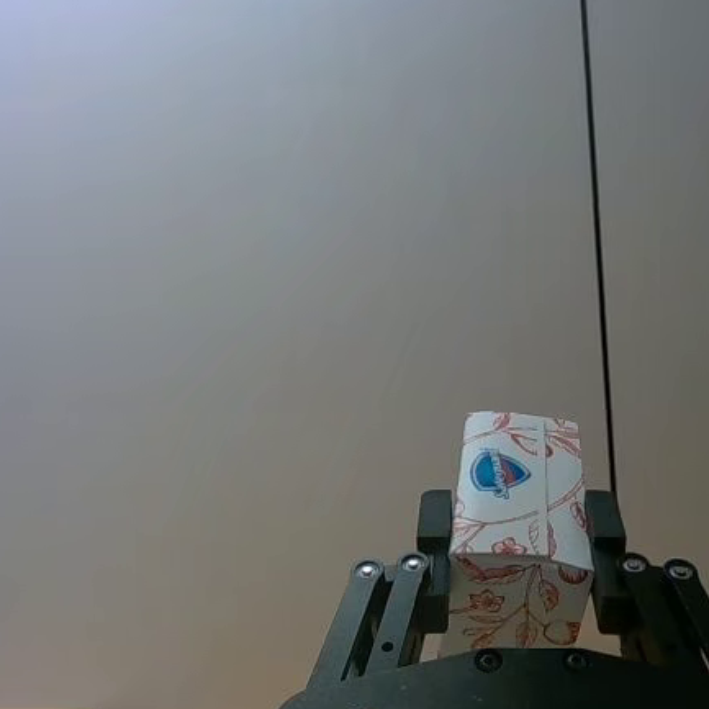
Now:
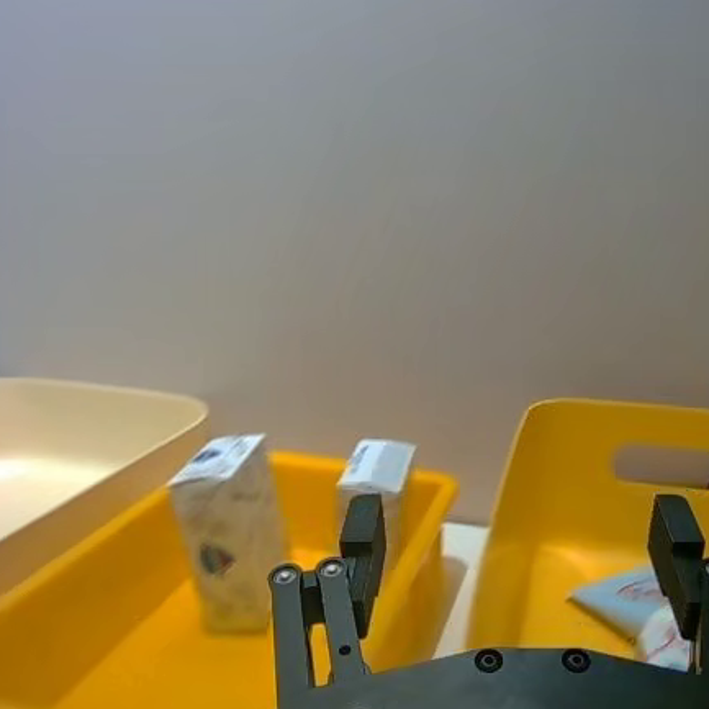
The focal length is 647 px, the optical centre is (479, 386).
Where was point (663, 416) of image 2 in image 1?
hidden
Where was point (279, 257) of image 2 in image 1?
[178, 562]
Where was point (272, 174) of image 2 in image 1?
[167, 485]
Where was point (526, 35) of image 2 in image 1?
[385, 350]
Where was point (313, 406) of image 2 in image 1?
[221, 706]
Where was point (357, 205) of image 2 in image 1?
[250, 507]
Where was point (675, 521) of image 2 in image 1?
on the gripper
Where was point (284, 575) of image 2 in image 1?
on the gripper
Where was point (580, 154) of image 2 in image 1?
[448, 444]
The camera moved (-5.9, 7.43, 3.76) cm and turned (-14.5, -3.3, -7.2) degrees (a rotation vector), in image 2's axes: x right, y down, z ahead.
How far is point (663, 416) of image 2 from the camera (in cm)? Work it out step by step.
Same point in image 1: hidden, so can't triangulate
Estimated depth ≈ 44.5 cm
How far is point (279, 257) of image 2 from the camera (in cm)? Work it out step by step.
Same point in image 1: (178, 562)
Lens distortion: small
With the camera's turn undone = (178, 562) rotated by (14.5, 3.3, 7.2) degrees = (221, 358)
Parallax in y = 358 − 257 = 101 px
Pixels from centre = 358 − 386 = -28 px
Depth = (focal length × move down − pixels from centre × move ahead) ÷ parallax = (647 × 7.43 − (-28) × 3.76) ÷ 101 = (4807.21 − (-105.28)) ÷ 101 = 4912.49 ÷ 101 = 48.6 cm
